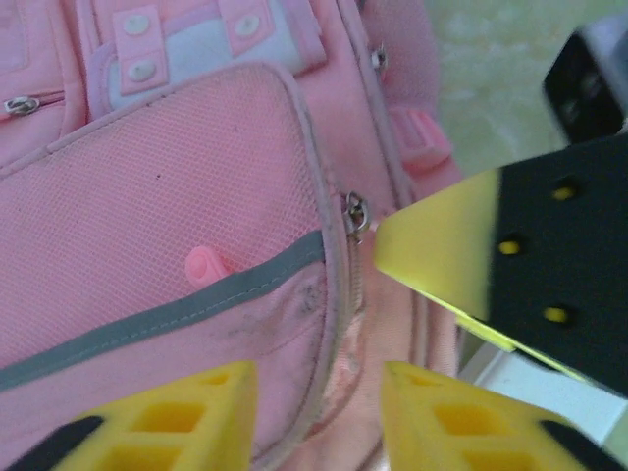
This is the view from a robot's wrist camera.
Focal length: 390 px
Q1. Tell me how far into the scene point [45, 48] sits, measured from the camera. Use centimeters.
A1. 21cm

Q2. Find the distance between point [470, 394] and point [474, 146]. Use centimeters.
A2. 26cm

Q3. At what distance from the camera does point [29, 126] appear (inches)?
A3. 7in

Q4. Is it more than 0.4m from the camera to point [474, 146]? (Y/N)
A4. N

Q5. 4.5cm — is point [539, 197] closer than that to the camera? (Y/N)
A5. N

